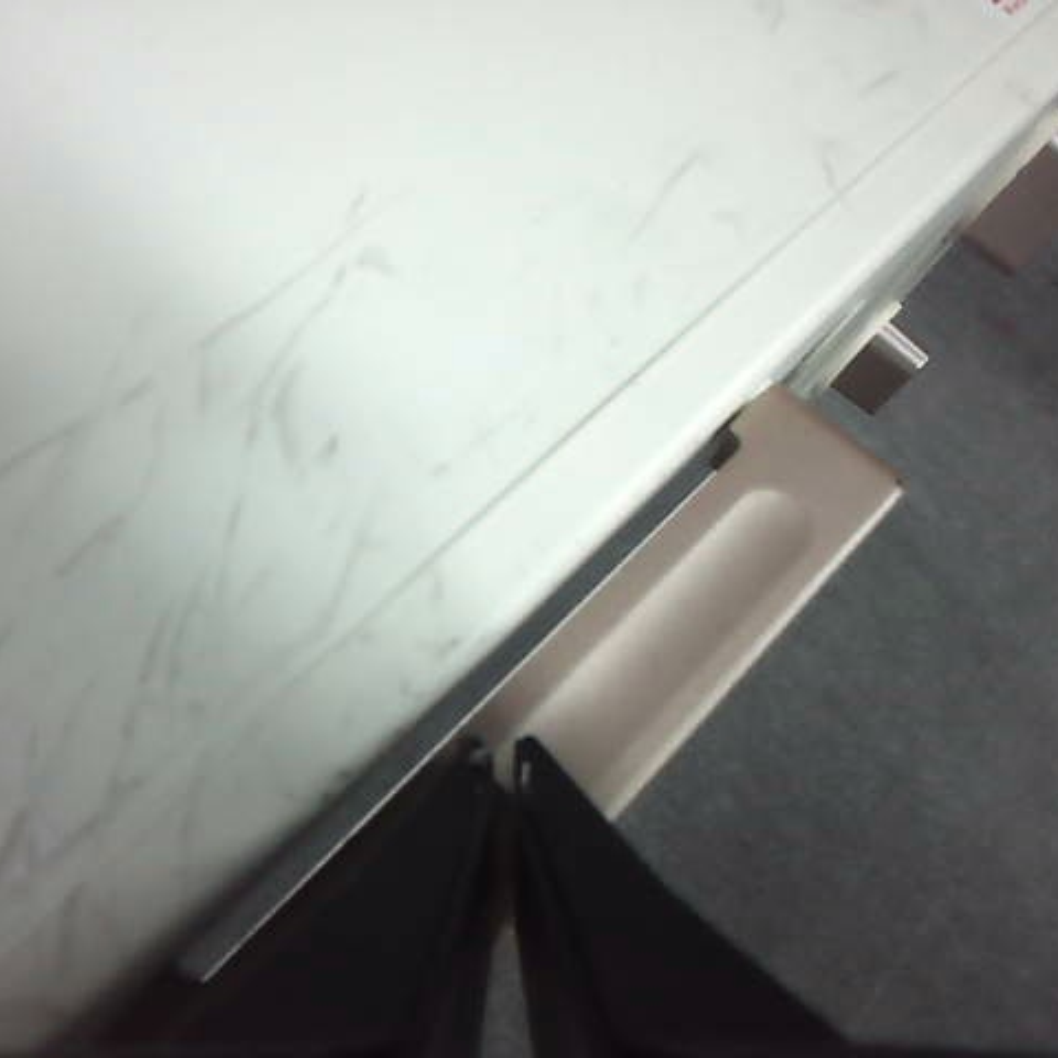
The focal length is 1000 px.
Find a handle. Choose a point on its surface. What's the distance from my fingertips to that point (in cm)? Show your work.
Where the fingertips would meet: at (511, 770), depth ≈ 12.3 cm
Handle: at (706, 616), depth ≈ 14.2 cm
Forward = object depth - fingertip depth = 14.2 - 12.3 = 1.9 cm
Right of the fingertips ≈ 2.8 cm
Down from the fingertips ≈ -1.7 cm
Distance = sqrt(forward^2 + right^2 + down^2) = sqrt(1.9^2 + 2.8^2 + (-1.7)^2) = 3.8 cm
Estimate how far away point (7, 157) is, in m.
0.139
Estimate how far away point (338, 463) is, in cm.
12.9
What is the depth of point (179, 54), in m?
0.150
